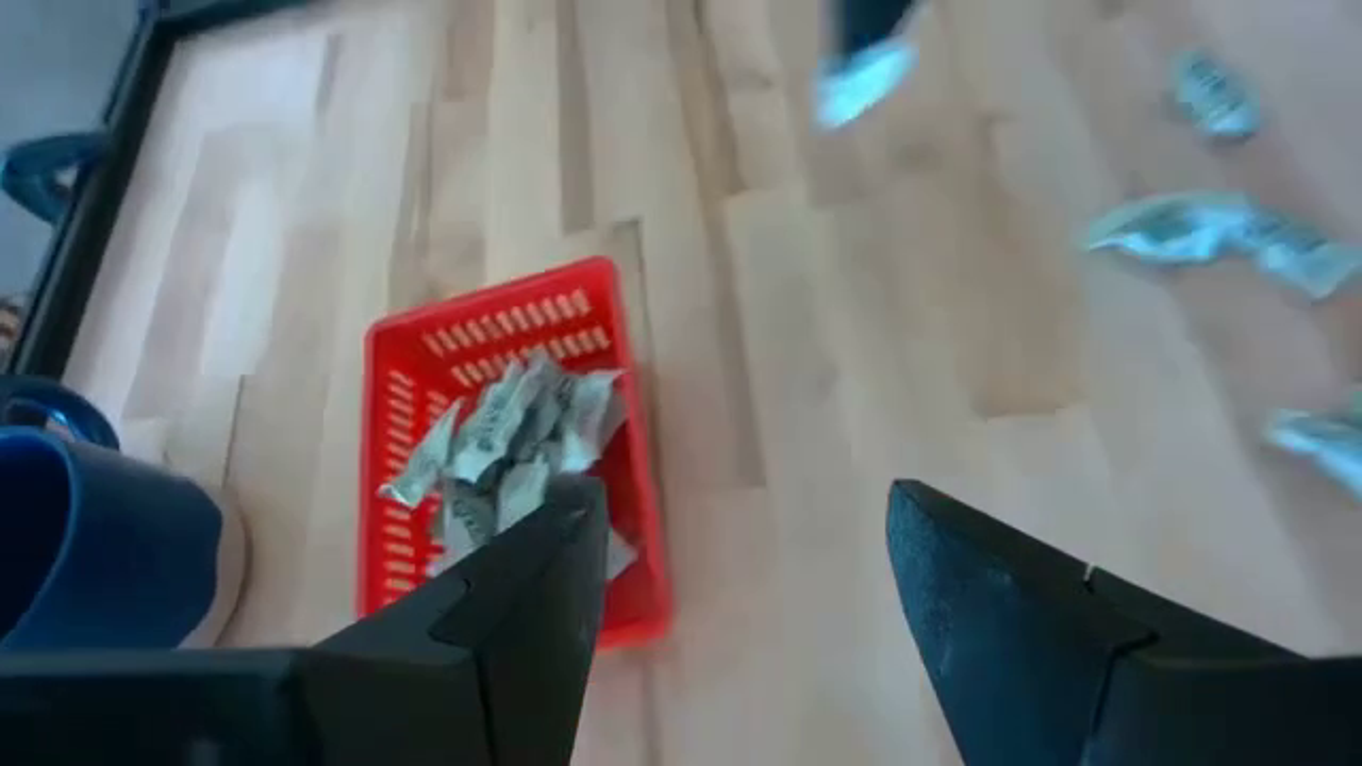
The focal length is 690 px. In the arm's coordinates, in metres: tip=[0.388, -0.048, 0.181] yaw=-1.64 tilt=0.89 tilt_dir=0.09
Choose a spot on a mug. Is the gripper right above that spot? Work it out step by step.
Mug: pixel (120, 541)
Spot straight below the gripper: (806, 669)
Error right in the picture ≈ -0.256 m
Error up in the picture ≈ 0.042 m
Picture right, in the arm's axes = (cos(yaw), sin(yaw)) = (cos(-1.64), sin(-1.64)) = (-0.069, -0.998)
Picture up, in the arm's axes = (-sin(yaw), cos(yaw)) = (0.998, -0.069)
Move = error right * picture right + error up * picture up = -0.256 * (-0.069, -0.998) + 0.042 * (0.998, -0.069) = (0.060, 0.253) m
Target = tip + move = (0.388, -0.048) + (0.060, 0.253) = (0.448, 0.205) m
Length of the move = sqrt(0.060^2 + 0.253^2) = 0.260 m
Lined up (within 0.02 m)? 0.260 >= 0.02, so no
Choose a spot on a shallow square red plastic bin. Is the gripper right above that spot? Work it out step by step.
Shallow square red plastic bin: pixel (441, 347)
Spot straight below the gripper: (806, 669)
Error right in the picture ≈ -0.147 m
Error up in the picture ≈ 0.131 m
Picture right, in the arm's axes = (cos(yaw), sin(yaw)) = (cos(-1.64), sin(-1.64)) = (-0.069, -0.998)
Picture up, in the arm's axes = (-sin(yaw), cos(yaw)) = (0.998, -0.069)
Move = error right * picture right + error up * picture up = -0.147 * (-0.069, -0.998) + 0.131 * (0.998, -0.069) = (0.141, 0.138) m
Target = tip + move = (0.388, -0.048) + (0.141, 0.138) = (0.529, 0.090) m
Length of the move = sqrt(0.141^2 + 0.138^2) = 0.197 m
Lined up (within 0.02 m)? 0.197 >= 0.02, so no
